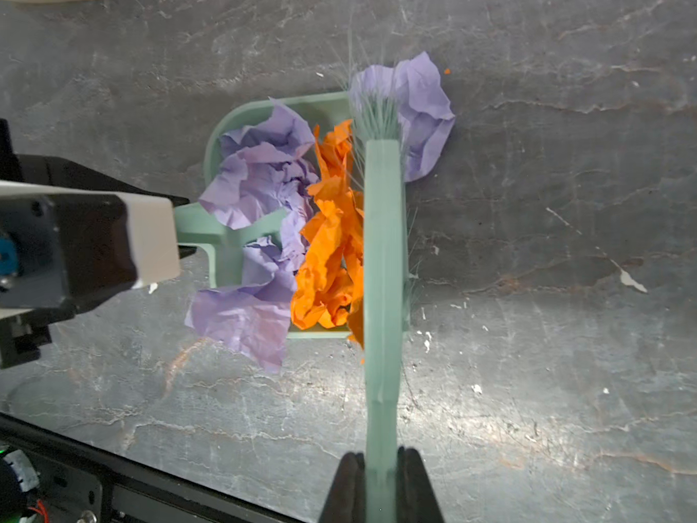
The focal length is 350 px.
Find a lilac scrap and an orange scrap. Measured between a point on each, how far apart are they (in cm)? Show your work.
Lilac scrap: pixel (411, 80), depth ≈ 21.1 cm
Orange scrap: pixel (329, 284), depth ≈ 19.2 cm
Gap across the image ≈ 12.5 cm
Depth gap = 21.1 - 19.2 = 1.9 cm
Straight-line distance = √(gap across the image² + depth gap²) = √(12.5² + 1.9²) = 12.6 cm
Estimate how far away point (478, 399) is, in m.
0.21
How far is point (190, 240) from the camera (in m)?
0.22
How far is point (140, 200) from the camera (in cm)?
12.3
